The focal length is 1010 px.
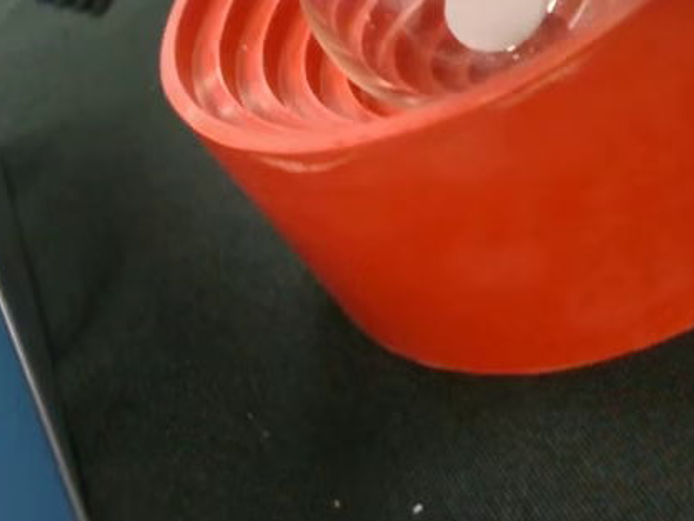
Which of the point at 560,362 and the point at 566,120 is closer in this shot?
the point at 566,120

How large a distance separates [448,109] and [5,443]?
0.223 feet

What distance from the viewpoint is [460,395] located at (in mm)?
149

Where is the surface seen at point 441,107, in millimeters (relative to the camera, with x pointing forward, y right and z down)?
(112, 10, -17)

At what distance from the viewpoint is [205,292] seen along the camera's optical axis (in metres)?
0.194

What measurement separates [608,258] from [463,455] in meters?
0.035

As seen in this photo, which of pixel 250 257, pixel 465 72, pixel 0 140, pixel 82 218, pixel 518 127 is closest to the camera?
pixel 518 127

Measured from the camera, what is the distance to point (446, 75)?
0.139 metres

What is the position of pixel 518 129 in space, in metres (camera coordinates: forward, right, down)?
(0.112, 0.019, -0.014)

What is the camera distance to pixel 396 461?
0.483 feet

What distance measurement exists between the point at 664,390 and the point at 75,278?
131mm

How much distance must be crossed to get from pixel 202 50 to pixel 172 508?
7.3 centimetres

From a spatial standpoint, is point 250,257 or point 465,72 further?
point 250,257

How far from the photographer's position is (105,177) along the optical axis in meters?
0.241

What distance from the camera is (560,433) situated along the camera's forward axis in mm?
137

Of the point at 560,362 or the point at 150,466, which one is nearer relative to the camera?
the point at 560,362

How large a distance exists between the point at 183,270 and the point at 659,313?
9.8 centimetres

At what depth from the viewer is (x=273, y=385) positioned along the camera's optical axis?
16.9 centimetres

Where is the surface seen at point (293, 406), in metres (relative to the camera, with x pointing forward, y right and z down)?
(0.164, -0.009, 0.024)

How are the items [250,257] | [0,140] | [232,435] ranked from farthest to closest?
[0,140], [250,257], [232,435]

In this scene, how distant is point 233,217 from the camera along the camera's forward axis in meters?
0.205

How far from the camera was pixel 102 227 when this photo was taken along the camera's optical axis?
0.227m
